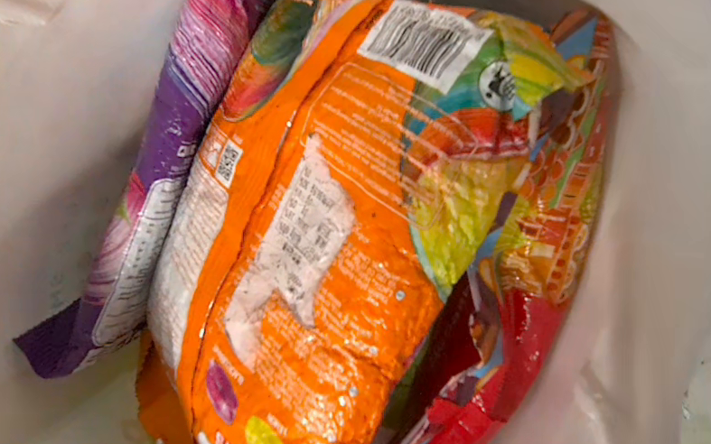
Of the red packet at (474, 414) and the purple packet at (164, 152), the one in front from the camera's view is the red packet.
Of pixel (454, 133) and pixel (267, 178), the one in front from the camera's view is pixel (454, 133).
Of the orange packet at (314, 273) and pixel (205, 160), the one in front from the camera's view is the orange packet at (314, 273).
